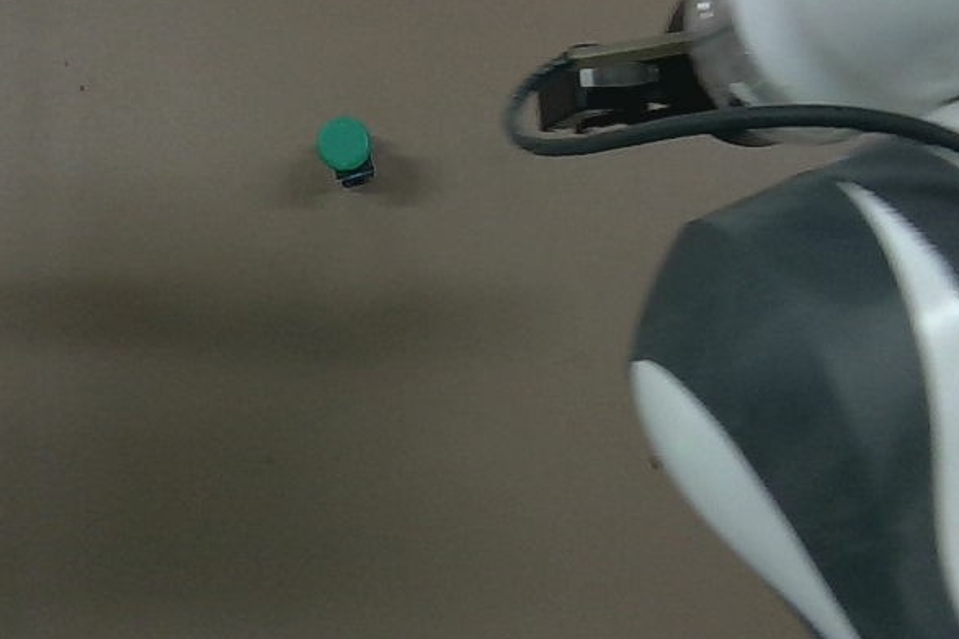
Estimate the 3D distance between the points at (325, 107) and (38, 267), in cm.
24.9
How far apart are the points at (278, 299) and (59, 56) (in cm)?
25.3
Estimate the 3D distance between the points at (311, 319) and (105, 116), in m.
0.222
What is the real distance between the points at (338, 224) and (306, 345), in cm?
9.4
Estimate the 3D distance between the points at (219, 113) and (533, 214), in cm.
25.2
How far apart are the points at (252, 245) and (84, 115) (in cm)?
16.4
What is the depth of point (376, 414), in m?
0.841
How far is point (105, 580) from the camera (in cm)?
83.0
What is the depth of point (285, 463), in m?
0.836
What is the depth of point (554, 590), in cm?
83.1
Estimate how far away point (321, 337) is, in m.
0.846
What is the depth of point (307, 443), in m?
0.839
